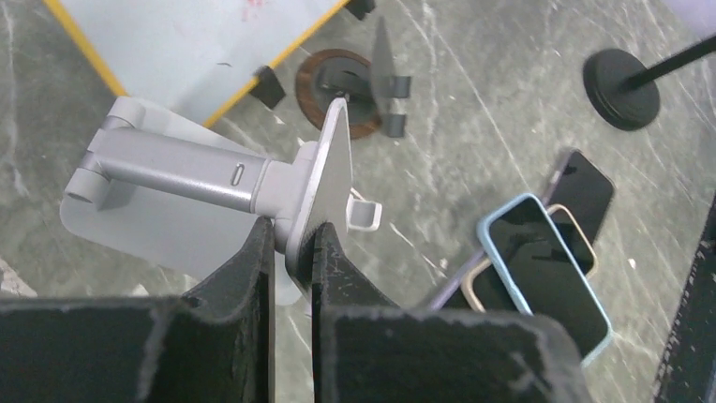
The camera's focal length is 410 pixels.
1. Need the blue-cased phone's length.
About 15.3 centimetres.
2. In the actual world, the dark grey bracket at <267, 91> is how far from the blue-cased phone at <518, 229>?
About 25.4 centimetres.
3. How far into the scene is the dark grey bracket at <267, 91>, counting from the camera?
About 34.0 centimetres.
